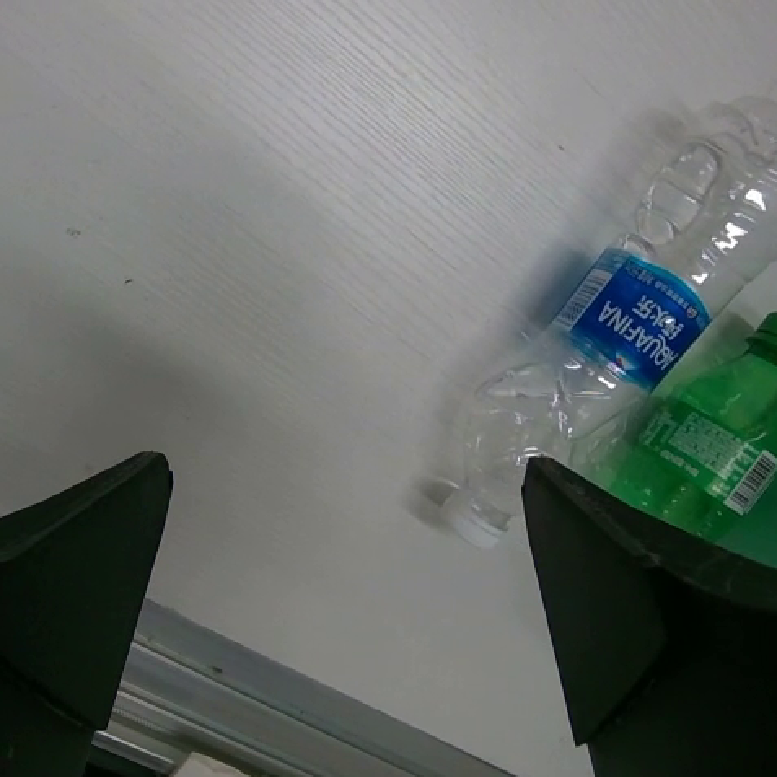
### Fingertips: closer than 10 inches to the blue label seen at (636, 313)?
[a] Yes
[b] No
a

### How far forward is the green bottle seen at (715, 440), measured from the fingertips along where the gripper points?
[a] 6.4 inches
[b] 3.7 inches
b

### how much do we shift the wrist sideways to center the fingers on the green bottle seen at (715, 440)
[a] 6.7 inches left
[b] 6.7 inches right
b

